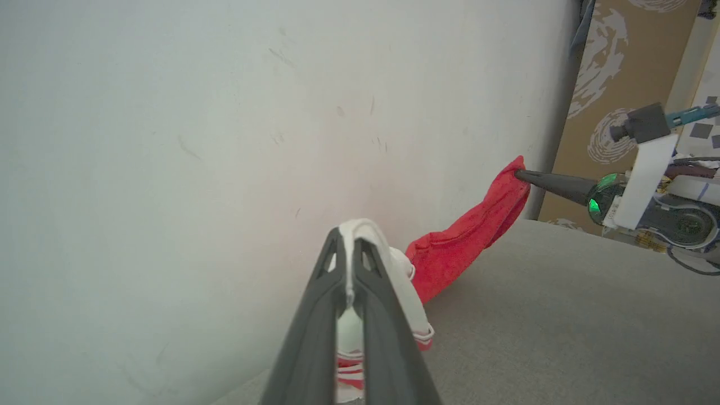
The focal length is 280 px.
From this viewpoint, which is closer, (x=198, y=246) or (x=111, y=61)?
(x=111, y=61)

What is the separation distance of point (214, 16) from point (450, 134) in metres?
0.475

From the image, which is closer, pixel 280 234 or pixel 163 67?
pixel 163 67

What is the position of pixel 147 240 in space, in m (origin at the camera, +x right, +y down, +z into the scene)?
(-0.219, 0.047, 0.283)

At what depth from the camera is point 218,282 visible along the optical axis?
34.5 centimetres

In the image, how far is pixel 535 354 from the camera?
292 millimetres

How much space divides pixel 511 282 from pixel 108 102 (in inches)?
20.92

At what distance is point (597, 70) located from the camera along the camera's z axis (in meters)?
0.862

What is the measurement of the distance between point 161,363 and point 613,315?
56.8cm

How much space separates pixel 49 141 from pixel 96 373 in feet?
0.813

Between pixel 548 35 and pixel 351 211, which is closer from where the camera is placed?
pixel 351 211

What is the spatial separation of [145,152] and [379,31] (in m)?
0.339

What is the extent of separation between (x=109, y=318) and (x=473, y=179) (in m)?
0.733

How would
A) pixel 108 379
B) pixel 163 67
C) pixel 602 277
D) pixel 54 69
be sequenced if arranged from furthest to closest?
1. pixel 602 277
2. pixel 108 379
3. pixel 163 67
4. pixel 54 69

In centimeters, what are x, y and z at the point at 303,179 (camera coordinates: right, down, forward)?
(-7.6, -2.1, 38.5)

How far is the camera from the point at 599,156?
3.016 ft

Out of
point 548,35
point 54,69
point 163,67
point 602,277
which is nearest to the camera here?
point 54,69

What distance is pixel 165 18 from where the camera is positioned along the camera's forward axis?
0.243m

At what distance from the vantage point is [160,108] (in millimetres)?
260

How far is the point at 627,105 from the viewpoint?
82.6cm

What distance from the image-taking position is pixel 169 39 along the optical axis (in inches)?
9.82

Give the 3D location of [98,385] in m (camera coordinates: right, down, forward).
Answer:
(-0.285, 0.209, 0.286)

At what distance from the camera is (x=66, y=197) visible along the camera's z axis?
0.231m
